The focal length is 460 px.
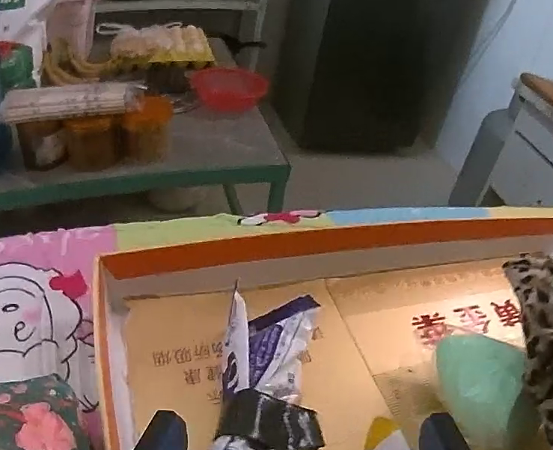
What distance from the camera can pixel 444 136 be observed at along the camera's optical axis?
2.116 meters

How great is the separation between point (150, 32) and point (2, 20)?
16.61 inches

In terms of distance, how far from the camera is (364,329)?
8.41 inches

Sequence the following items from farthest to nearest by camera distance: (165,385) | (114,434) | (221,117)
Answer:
(221,117) → (165,385) → (114,434)

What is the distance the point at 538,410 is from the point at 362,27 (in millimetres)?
1751

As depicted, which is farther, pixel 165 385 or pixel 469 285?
pixel 469 285

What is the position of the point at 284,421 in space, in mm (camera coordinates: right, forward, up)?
(2, 146, -66)

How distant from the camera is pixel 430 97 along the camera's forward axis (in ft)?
6.498

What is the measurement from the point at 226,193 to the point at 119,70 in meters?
0.513

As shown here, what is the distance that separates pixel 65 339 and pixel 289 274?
11.1 centimetres

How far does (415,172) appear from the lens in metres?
2.007

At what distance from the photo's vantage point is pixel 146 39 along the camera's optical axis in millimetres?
1153

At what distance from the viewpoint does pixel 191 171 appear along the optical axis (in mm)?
830

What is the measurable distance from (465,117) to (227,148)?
147.3 cm

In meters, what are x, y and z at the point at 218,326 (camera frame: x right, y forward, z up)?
(-0.026, 0.204, -0.045)

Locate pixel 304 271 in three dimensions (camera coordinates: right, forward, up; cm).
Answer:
(1.4, 22.8, -2.3)

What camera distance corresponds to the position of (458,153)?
2039mm

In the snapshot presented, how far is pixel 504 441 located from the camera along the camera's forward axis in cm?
13.9

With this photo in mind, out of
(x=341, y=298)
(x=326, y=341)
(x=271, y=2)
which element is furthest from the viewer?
(x=271, y=2)

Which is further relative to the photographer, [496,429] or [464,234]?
[464,234]

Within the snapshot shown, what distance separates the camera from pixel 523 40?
1571 mm

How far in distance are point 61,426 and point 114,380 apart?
2.18 inches

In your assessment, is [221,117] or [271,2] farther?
[271,2]
